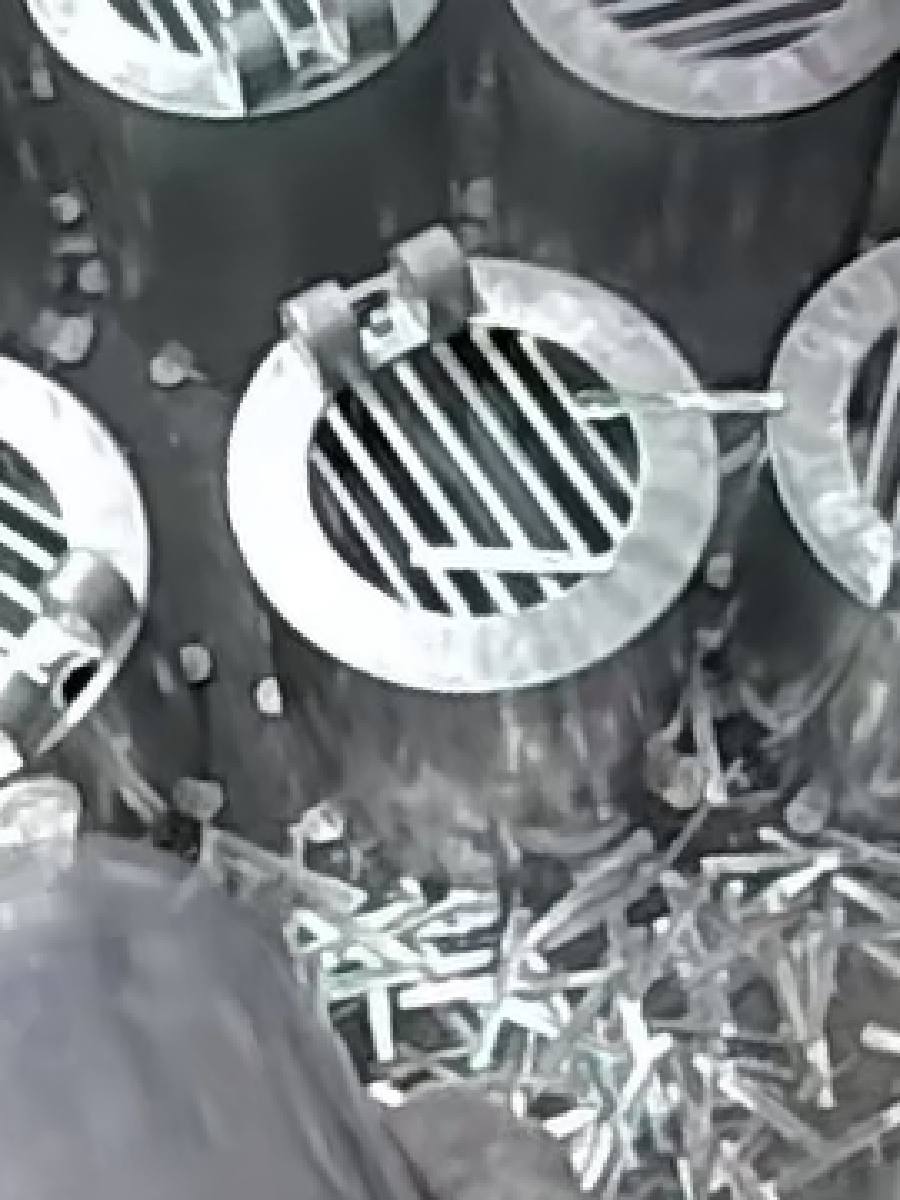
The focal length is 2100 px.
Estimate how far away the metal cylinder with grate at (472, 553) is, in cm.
41.7
